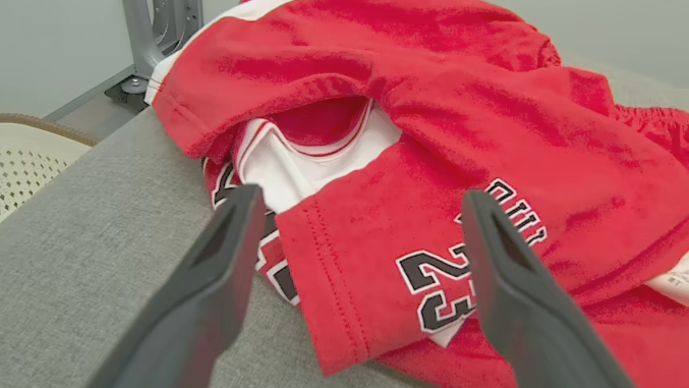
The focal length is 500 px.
**what's the real distance the surface at <180, 378> to the surface at <289, 312>
A: 247 millimetres B: 146 millimetres C: 417 millimetres**
B: 146 millimetres

**Camera-to-surface at <180, 378> range?
A: 68 millimetres B: 118 millimetres C: 39 millimetres**
A: 68 millimetres

**Tell me how far into the scene the surface at <381, 130> sits, measured from the camera.
A: 476 millimetres B: 237 millimetres**
B: 237 millimetres

**distance the surface at <77, 261> and the surface at <589, 344>
A: 219 millimetres B: 380 millimetres**
A: 219 millimetres

**Based on this photo, what's the distance between the surface at <104, 62> and the surface at <381, 130>?
A: 408 millimetres B: 652 millimetres**
B: 652 millimetres

